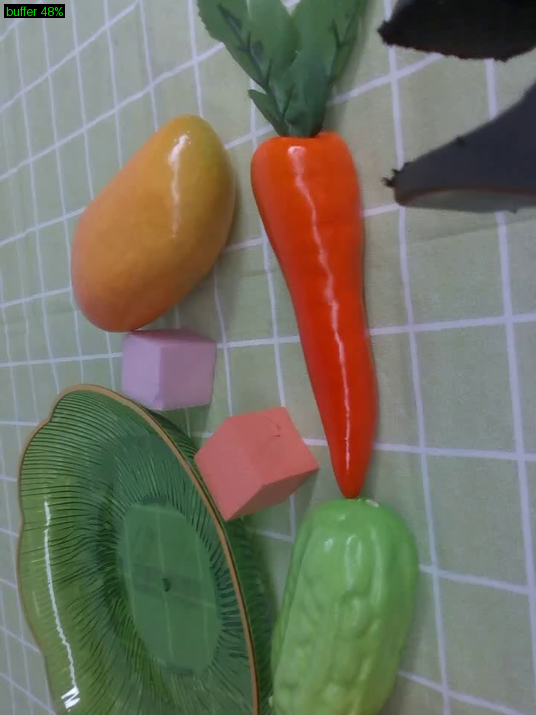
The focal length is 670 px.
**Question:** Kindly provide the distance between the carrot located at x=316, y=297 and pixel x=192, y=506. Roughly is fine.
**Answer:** 172 millimeters

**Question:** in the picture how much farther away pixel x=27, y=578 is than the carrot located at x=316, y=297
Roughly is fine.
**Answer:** 200 millimeters

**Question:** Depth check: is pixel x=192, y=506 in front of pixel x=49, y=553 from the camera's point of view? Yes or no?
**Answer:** yes

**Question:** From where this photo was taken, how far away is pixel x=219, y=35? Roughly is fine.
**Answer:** 261 millimeters

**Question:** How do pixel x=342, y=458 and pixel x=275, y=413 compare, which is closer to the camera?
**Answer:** pixel x=342, y=458

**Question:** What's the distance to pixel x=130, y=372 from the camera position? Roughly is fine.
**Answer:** 352 millimeters

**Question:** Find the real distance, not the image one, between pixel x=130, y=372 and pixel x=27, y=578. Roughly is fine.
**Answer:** 201 millimeters

